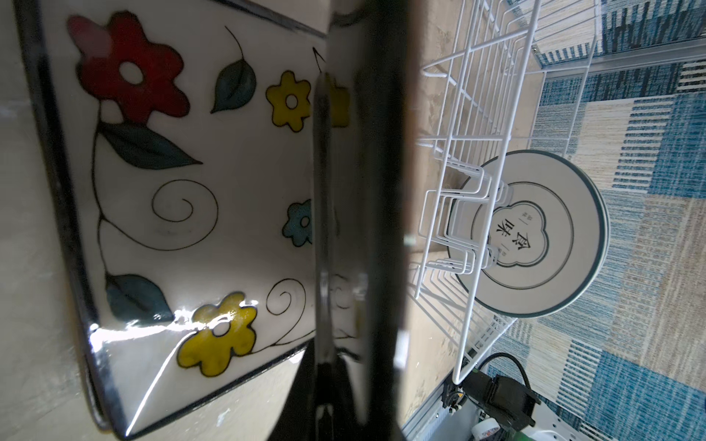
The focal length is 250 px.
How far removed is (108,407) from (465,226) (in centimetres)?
42.0

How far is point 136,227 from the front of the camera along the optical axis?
12.0 cm

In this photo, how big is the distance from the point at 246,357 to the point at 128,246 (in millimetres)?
99

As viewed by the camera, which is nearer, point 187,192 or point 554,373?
point 187,192

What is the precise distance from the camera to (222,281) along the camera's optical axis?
0.492 feet

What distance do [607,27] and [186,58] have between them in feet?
2.71

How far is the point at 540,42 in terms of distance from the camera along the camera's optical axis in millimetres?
598

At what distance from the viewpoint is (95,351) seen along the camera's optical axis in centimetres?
11.5

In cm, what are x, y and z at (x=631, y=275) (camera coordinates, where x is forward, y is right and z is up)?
(62.6, 74.4, -14.8)

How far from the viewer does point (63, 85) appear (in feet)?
0.32

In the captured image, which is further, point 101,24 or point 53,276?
point 53,276

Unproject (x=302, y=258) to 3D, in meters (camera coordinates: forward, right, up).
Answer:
(0.189, -0.028, -0.032)

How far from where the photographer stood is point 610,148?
2.110 ft

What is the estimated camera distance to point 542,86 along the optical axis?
26.69 inches

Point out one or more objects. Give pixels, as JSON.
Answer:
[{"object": "rack wires", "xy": [493, 76]}]

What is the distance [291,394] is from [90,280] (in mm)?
113

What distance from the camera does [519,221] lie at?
321mm

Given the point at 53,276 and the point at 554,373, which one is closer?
the point at 53,276
